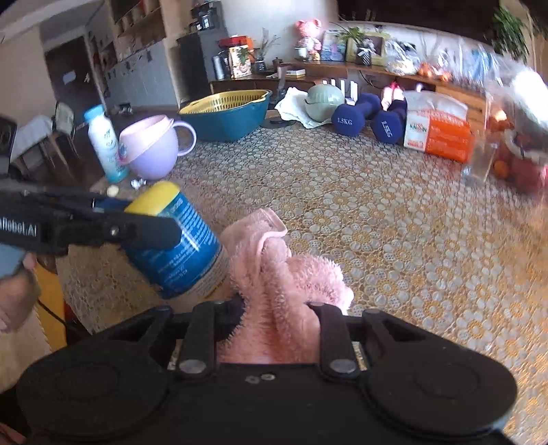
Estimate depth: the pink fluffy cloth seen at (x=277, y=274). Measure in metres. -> 0.111
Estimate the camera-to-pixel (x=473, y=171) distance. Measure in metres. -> 0.301
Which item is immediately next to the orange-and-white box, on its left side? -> A pair of dark blue dumbbells
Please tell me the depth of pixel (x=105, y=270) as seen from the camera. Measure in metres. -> 0.264
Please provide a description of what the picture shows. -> A black gripper holds a fluffy pink cloth above a speckled table, while another black gripper at the left is at a blue and yellow cylindrical container, with assorted household items farther back.
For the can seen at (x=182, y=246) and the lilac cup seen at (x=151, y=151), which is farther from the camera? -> lilac cup
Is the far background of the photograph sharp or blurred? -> Slightly blurred
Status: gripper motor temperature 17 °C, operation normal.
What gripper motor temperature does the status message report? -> The reported gripper motor temperature is 17 °C.
